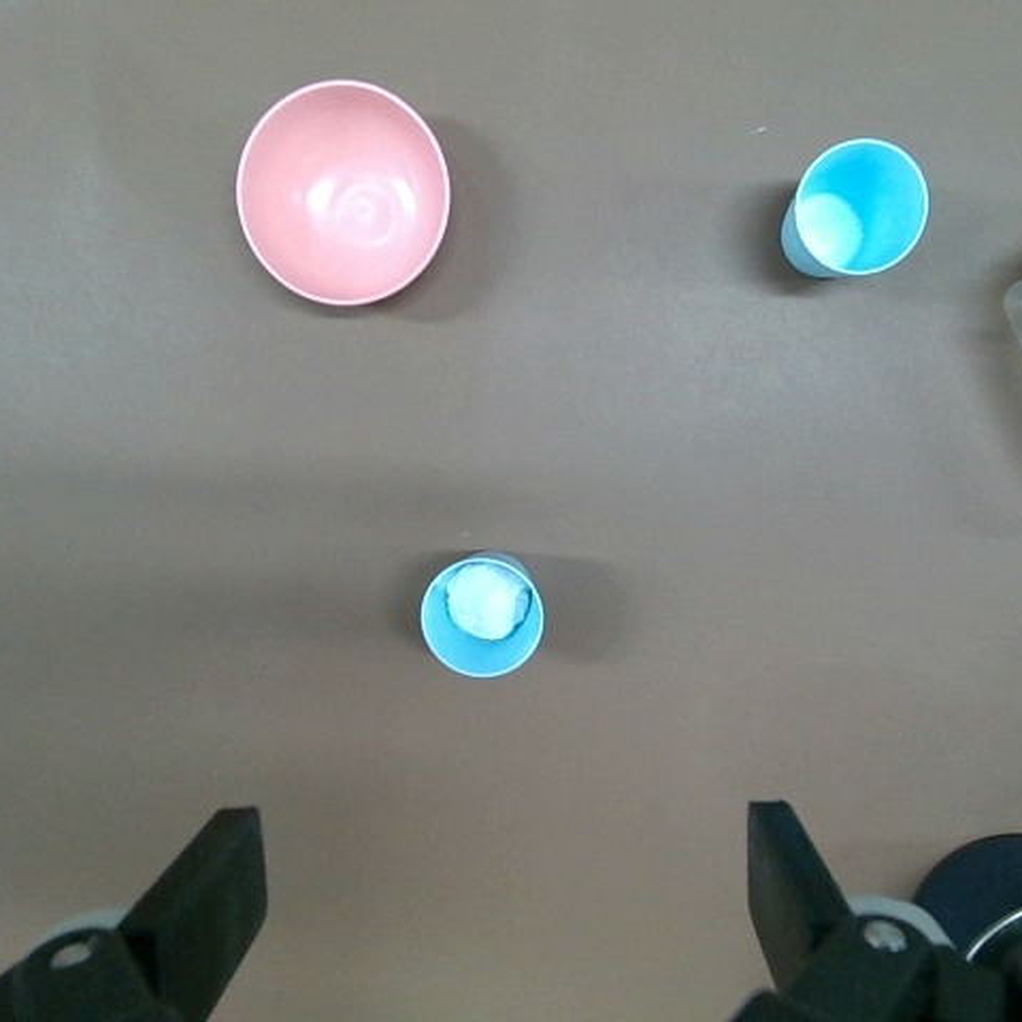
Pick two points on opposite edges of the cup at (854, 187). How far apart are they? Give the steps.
True span ≈ 8.4 cm
Edges: (854, 139), (854, 275)
Span in pixels = 275 - 139 = 136 px
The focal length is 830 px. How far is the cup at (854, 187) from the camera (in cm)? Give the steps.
Distance from the camera = focal length * true span / span in pixels = 830 * 8.4 / 136 = 51.3 cm
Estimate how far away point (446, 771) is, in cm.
61.3
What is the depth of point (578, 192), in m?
0.551
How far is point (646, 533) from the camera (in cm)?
58.2
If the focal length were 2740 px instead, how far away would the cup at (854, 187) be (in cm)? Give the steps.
Distance from the camera = focal length * true span / span in pixels = 2740 * 8.4 / 136 = 169.2 cm
